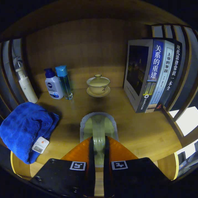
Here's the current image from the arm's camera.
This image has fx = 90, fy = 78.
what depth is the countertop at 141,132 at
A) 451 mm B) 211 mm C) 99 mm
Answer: B)
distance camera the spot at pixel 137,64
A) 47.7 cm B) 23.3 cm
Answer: B)
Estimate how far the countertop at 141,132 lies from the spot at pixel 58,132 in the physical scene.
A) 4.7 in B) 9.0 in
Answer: B)
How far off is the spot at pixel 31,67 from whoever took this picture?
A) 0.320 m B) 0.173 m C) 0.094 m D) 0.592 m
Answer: A)
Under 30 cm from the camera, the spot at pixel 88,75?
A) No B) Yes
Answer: A)
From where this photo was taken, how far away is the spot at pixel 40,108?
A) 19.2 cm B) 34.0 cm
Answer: A)
